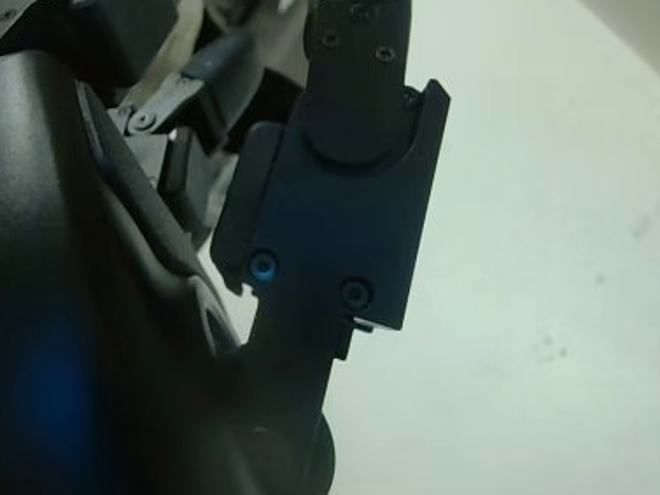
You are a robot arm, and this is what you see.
Estimate the true distance between the spot at pixel (608, 240) and the spot at pixel (562, 476).
A) 3.2 cm B) 13.6 cm C) 1.5 cm D) 6.6 cm
D)
How far are the spot at pixel (515, 291) and the spot at pixel (594, 238) from each other?
A) 5.5 cm B) 1.4 cm C) 2.8 cm
C)
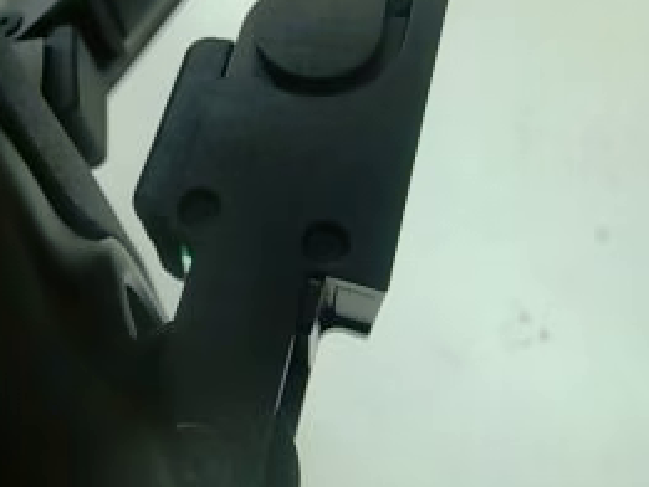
Estimate the true distance between the spot at pixel (545, 299) and the spot at pixel (627, 239).
A) 9.0 cm B) 0.9 cm C) 2.0 cm D) 4.2 cm
C)
How far are the spot at pixel (625, 279) and the spot at pixel (622, 356) from each other (centimetres)?
1.4 cm.
